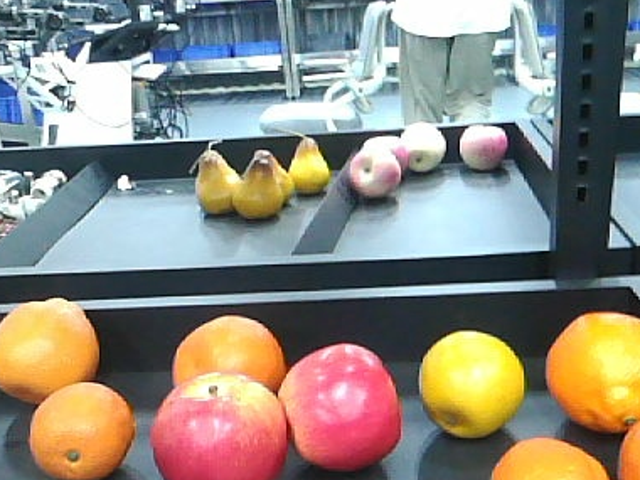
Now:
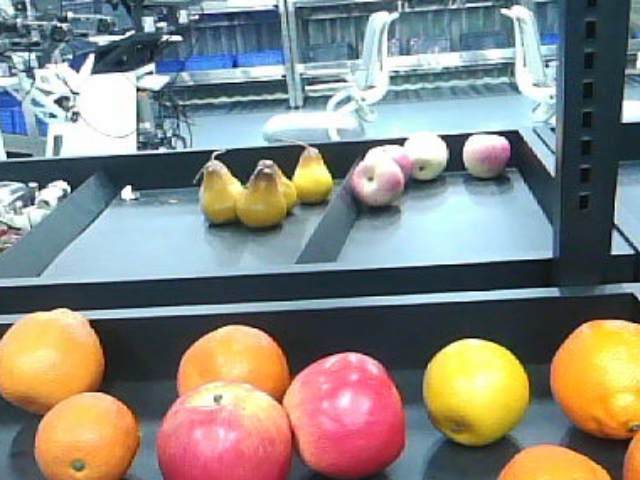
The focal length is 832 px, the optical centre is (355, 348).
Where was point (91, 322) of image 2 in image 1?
[87, 312]
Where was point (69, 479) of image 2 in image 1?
[64, 469]
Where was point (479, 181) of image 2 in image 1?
[476, 173]
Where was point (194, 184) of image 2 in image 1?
[190, 174]
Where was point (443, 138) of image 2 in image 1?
[440, 130]
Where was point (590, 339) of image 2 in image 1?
[586, 332]
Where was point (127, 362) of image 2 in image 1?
[122, 353]
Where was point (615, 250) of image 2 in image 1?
[612, 243]
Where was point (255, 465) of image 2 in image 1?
[250, 457]
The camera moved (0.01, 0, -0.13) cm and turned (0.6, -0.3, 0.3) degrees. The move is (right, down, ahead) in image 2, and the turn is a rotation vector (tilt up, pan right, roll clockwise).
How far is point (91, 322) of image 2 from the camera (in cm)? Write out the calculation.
In image 1: (87, 312)
Lens distortion: small
Corrected for the turn = (87, 312) rotated by (-0.6, 0.3, -0.3) degrees = (92, 322)
Parallax in x = 92 − 91 = 1 px, too small to triangulate
Estimated depth ≈ 81.0 cm
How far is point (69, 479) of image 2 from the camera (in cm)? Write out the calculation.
In image 1: (64, 469)
Lens distortion: small
Corrected for the turn = (64, 469) rotated by (-0.6, 0.3, -0.3) degrees = (69, 479)
Parallax in x = 69 − 69 = 0 px, too small to triangulate
Estimated depth ≈ 62.9 cm
